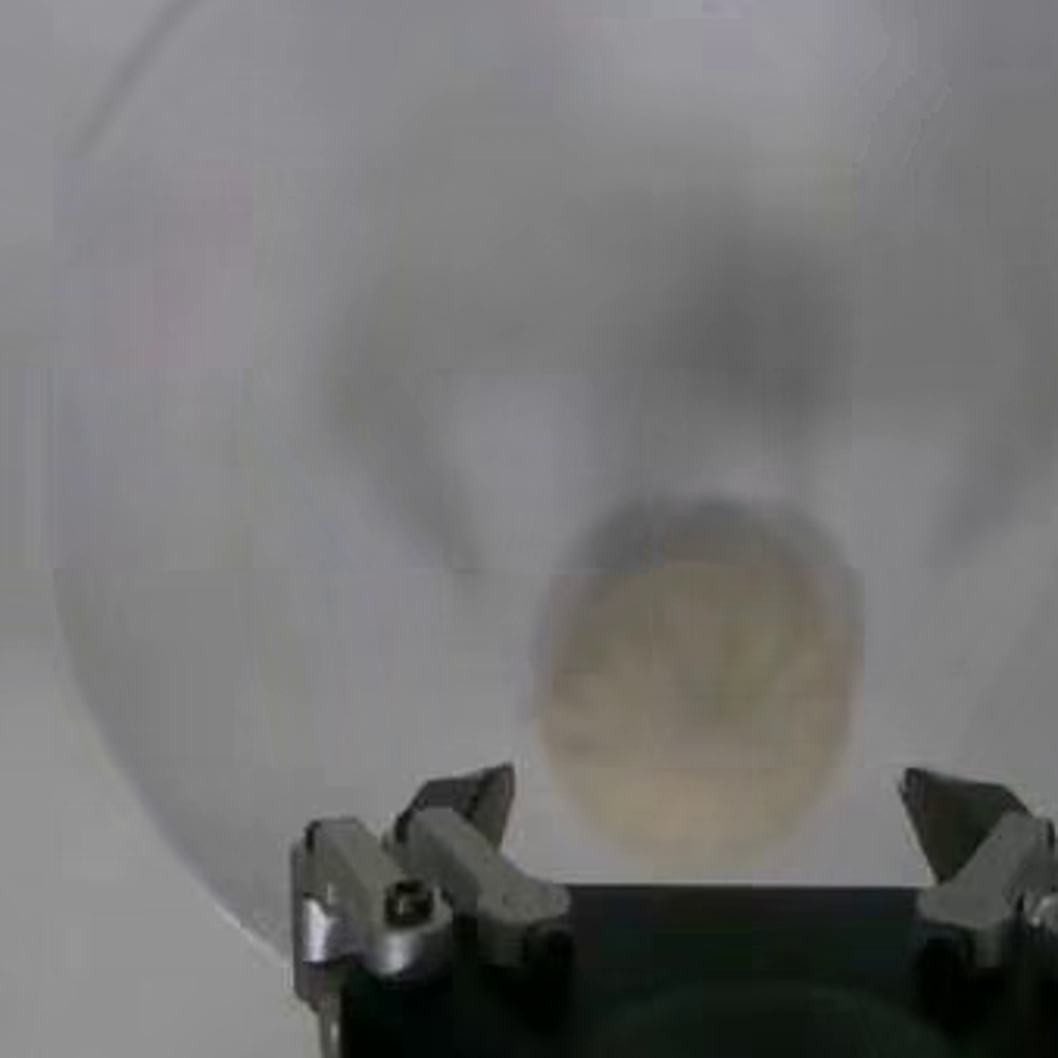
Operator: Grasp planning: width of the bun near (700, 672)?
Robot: 88 millimetres.
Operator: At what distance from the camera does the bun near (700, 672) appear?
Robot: 283 millimetres.
